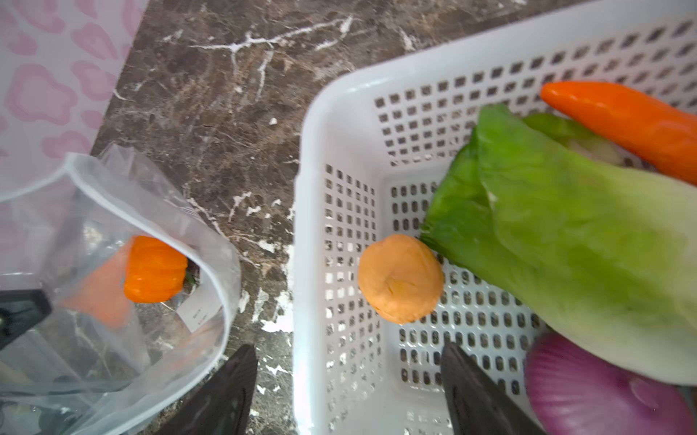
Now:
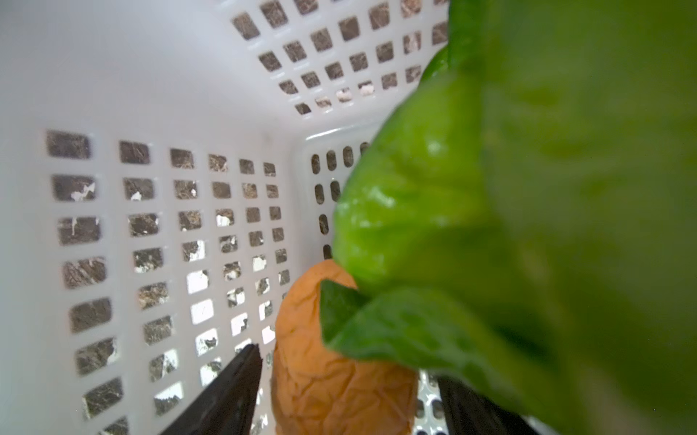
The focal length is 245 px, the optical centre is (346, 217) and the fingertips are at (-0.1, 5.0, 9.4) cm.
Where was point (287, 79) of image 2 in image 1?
[393, 150]
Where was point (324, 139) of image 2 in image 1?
[400, 179]
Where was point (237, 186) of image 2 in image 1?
[362, 196]
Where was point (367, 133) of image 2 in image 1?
[425, 178]
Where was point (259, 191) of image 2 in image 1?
[368, 201]
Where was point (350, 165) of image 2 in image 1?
[414, 194]
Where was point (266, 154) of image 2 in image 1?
[372, 184]
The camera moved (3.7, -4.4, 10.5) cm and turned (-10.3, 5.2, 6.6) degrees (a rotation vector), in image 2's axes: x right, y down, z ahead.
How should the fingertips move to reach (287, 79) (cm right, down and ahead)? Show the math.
Same point in image 1: (393, 150)
Lens distortion: small
Without the rotation = (393, 150) rotated by (10.3, -5.2, -6.6) degrees = (362, 97)
Disparity in x = 362 - 287 = 75 px
Pixels from centre = 362 - 346 = 16 px
Depth = (focal length × move right - pixels from centre × move ahead) / disparity = (245 × 3.7 - 16 × 10.5) / 75 = (906.5 - 168) / 75 = 738.5 / 75 = 9.8 cm
Right of the camera ≈ -2.4 cm
Down from the camera ≈ -5.2 cm
Offset = (right, down, depth) - fingertips = (-2.4, -5.2, 9.8) - (-0.1, 5.0, 9.4) = (-2.3, -10.2, 0.4) cm
Between the fingers? no
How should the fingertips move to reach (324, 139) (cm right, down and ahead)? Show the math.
Same point in image 1: (400, 179)
Lens distortion: small
Without the rotation = (400, 179) rotated by (10.3, -5.2, -6.6) degrees = (372, 128)
Disparity in x = 372 - 324 = 48 px
Pixels from centre = 372 - 346 = 26 px
Depth = (focal length × move right - pixels from centre × move ahead) / disparity = (245 × 3.7 - 26 × 10.5) / 48 = (906.5 - 273) / 48 = 633.5 / 48 = 13.2 cm
Right of the camera ≈ -1.2 cm
Down from the camera ≈ -4.0 cm
Offset = (right, down, depth) - fingertips = (-1.2, -4.0, 13.2) - (-0.1, 5.0, 9.4) = (-1.1, -9.0, 3.8) cm
Between the fingers? no
